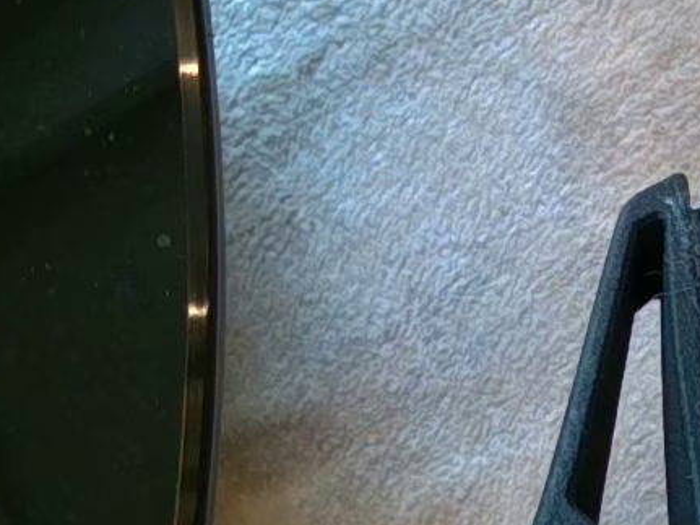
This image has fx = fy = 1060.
**Question:** Now find how far point (255, 486) is from point (244, 145). [cm] A rough figure will do. Reply in plain English.
**Answer:** Straight line: 20 centimeters.

**Question:** From where this photo was taken, how far away is point (317, 194) in cm? A rough figure will do. Reply in plain English.
**Answer:** It's 67 centimeters away.

**Question:** How far into the scene is point (496, 153), counting from the camera in cm? A rough figure will do. Reply in plain English.
**Answer:** I'd estimate 65 centimeters.

